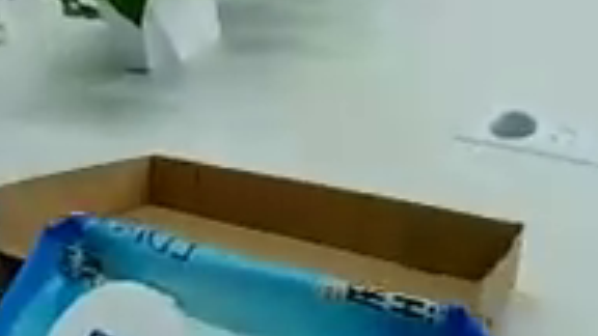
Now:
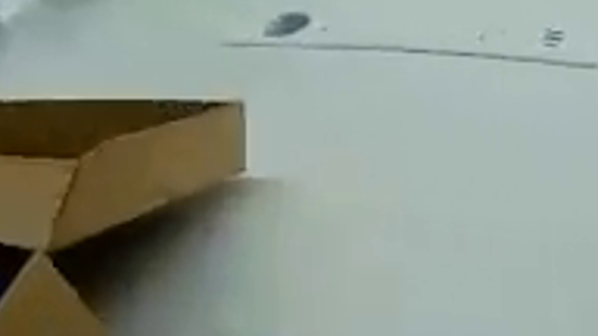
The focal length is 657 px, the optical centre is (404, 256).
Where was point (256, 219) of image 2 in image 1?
[522, 335]
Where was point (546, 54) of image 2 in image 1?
out of view
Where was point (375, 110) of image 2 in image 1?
out of view
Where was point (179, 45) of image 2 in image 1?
[400, 126]
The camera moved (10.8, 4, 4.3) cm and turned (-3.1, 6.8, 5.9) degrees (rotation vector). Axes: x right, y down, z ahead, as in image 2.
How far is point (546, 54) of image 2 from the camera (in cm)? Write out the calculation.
In image 1: out of view, so can't triangulate
Estimated depth ≈ 43.3 cm
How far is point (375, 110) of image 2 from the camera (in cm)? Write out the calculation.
In image 1: out of view, so can't triangulate
Estimated depth ≈ 40.7 cm
